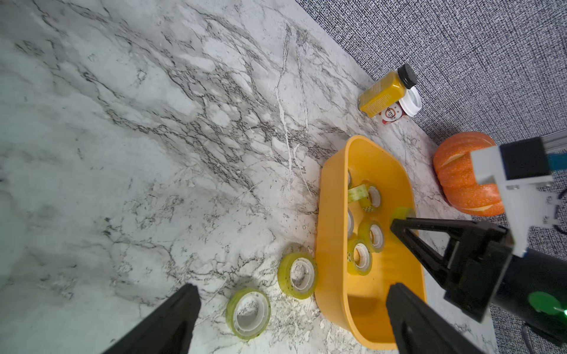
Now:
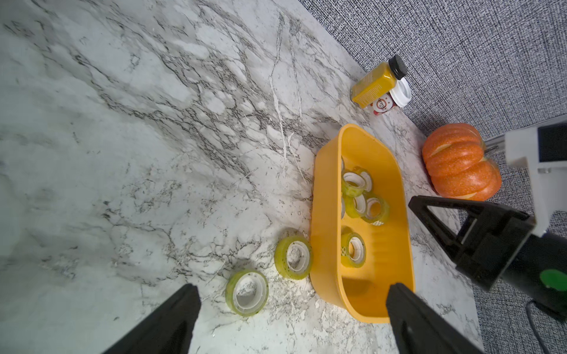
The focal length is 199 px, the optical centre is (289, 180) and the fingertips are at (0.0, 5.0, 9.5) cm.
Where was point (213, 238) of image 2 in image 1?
[215, 255]
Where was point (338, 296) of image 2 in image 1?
[344, 318]
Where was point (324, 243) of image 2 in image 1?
[329, 259]
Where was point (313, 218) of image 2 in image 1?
[318, 232]
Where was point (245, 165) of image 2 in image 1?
[249, 178]
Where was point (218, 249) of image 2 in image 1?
[220, 266]
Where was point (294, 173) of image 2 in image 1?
[300, 185]
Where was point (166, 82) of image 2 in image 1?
[172, 96]
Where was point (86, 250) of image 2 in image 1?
[85, 269]
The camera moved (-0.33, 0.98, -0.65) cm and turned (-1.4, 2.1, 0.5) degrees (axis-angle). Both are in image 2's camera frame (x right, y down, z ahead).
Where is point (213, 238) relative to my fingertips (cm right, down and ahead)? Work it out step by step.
Same point in image 1: (215, 255)
Lens distortion: small, but non-square pixels can throw off triangulation
Estimated depth: about 20.1 cm
Right of the camera: about -7.7 cm
Down from the camera: about 5.6 cm
From the fingertips = (right, down, depth) - fingertips = (-7.7, 5.6, 20.1) - (0.0, 5.0, 9.5) = (-7.7, 0.6, 10.6) cm
Between the fingers? no
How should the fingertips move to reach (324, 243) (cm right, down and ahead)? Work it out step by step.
Same point in image 1: (329, 259)
Lens distortion: small, but non-square pixels can throw off triangulation
Estimated depth: about 23.4 cm
Right of the camera: about 4.1 cm
Down from the camera: about 7.0 cm
From the fingertips = (right, down, depth) - fingertips = (4.1, 7.0, 23.4) - (0.0, 5.0, 9.5) = (4.1, 2.0, 13.9) cm
Between the fingers? no
